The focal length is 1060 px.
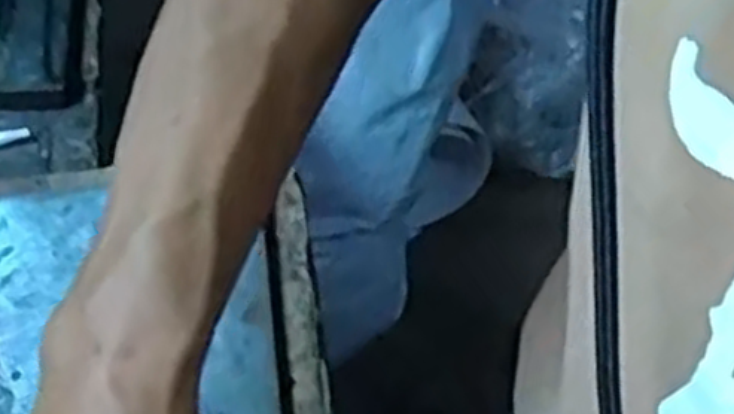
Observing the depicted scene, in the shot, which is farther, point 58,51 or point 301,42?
point 58,51

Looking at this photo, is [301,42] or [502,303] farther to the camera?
[502,303]

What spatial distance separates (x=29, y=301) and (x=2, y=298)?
0.013 meters

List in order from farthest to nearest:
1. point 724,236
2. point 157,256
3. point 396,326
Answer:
1. point 396,326
2. point 157,256
3. point 724,236

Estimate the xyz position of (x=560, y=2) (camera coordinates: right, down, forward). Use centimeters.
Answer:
(29.9, -31.7, 167.2)

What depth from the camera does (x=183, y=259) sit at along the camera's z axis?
0.325 m

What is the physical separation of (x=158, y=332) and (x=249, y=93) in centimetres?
8.6

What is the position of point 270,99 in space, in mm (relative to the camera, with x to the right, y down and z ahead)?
(-33, -37, 359)

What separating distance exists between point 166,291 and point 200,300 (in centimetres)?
1.1

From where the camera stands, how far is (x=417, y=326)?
1.553 metres

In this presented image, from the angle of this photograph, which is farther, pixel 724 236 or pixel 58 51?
pixel 58 51

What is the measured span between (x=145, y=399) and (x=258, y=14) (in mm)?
134

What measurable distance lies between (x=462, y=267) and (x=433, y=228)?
8.6 centimetres

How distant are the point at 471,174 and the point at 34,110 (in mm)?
1128

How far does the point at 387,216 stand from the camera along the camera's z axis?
53.70 inches

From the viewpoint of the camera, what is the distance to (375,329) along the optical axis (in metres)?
1.521

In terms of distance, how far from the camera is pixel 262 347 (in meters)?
0.481

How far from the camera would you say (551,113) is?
163.1 cm

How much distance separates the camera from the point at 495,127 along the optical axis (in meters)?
1.686

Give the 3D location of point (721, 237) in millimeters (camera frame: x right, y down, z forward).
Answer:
(74, 6, 228)

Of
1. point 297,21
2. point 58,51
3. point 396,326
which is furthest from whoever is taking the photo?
point 396,326

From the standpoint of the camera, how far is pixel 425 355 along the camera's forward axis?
152.1cm

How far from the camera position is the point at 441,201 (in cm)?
166.5
